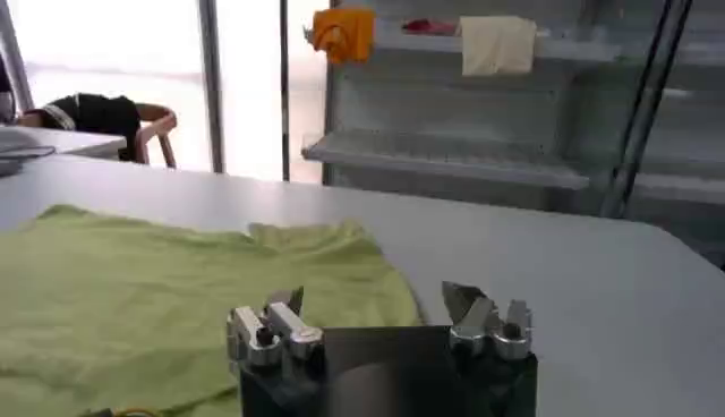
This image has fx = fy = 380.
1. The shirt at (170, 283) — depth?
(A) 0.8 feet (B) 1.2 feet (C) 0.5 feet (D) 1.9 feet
B
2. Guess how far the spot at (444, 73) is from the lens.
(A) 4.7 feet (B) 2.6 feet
A
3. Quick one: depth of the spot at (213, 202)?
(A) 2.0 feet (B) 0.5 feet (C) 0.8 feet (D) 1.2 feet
A
